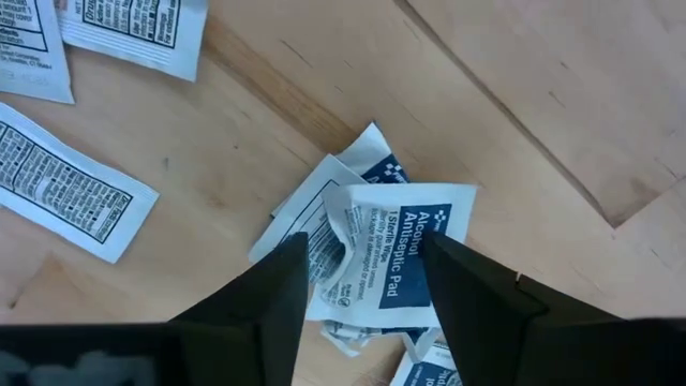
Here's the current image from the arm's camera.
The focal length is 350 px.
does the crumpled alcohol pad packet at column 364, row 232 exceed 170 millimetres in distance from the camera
No

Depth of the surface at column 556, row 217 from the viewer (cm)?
Approx. 11.6 centimetres

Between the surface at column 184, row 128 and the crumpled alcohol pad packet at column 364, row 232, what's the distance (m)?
Approx. 0.062 metres

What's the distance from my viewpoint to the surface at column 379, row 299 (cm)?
Approx. 11.2 centimetres

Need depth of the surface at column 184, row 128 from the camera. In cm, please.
Approx. 10.3 centimetres

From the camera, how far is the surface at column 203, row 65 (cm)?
Approx. 9.6 centimetres

